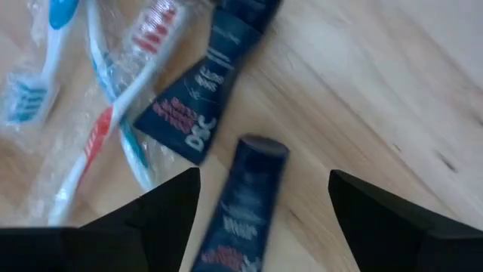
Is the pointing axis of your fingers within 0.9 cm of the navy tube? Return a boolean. false
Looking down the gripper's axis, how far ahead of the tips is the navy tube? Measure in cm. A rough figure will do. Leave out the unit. 1
